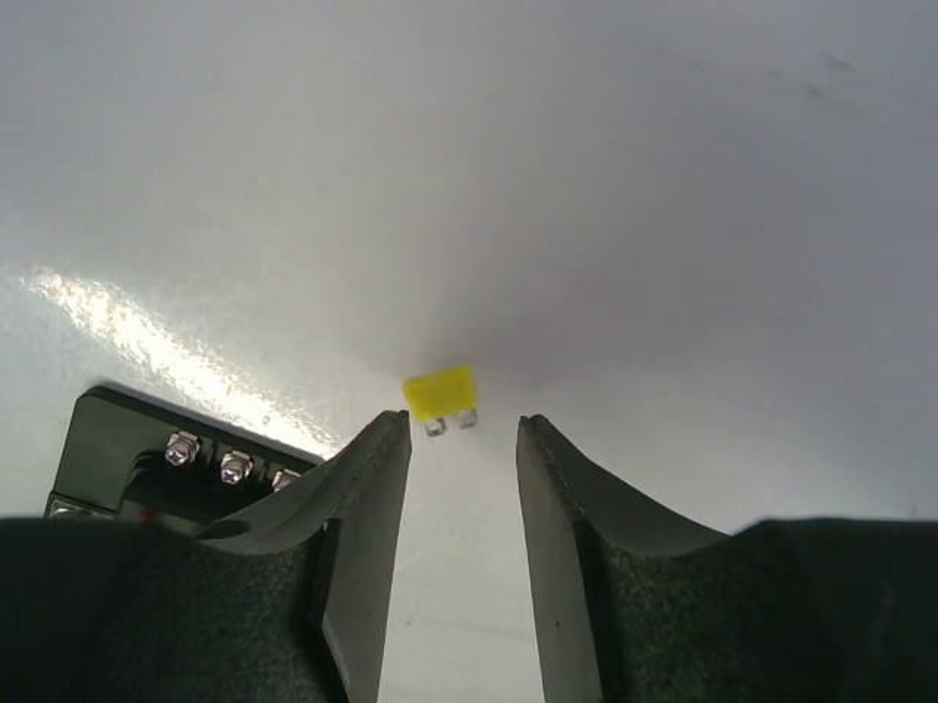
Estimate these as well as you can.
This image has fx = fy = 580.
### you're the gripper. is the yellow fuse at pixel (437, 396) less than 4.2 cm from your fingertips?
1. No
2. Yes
2.

